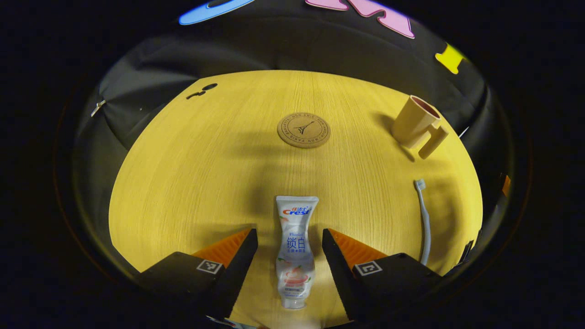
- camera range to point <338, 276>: 3 in.
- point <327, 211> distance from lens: 6 in.
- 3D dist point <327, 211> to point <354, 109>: 10 in.
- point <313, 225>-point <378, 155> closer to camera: Point <313, 225>.
